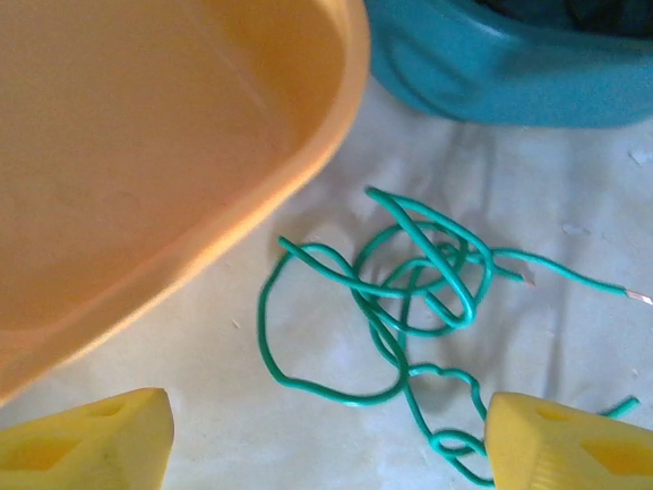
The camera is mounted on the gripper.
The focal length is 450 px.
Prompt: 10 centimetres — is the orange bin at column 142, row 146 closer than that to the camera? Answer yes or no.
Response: No

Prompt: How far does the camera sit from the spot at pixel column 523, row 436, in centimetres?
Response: 7.9 centimetres

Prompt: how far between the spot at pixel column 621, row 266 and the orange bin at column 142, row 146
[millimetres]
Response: 191 millimetres

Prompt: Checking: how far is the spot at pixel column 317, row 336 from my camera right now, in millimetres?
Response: 154 millimetres

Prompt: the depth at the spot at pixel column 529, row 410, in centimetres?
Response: 8.0 centimetres

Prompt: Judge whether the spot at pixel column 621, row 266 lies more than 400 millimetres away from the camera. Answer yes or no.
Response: No

